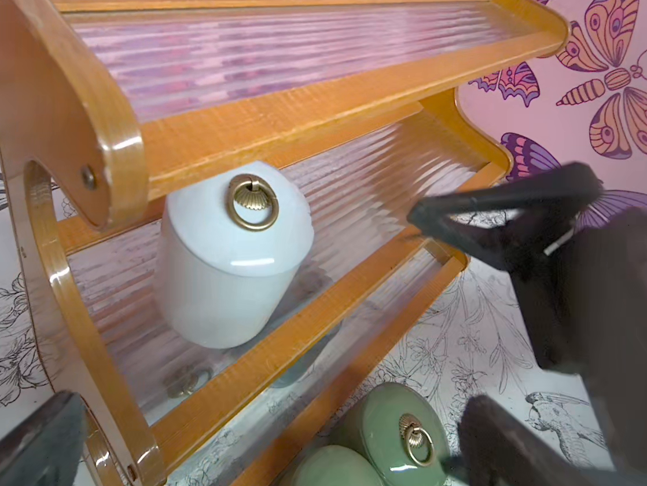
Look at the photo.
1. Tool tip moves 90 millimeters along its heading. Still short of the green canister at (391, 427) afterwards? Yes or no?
yes
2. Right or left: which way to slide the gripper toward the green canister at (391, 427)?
right
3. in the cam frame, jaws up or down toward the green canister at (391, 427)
down
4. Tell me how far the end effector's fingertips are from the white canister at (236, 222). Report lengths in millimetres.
89
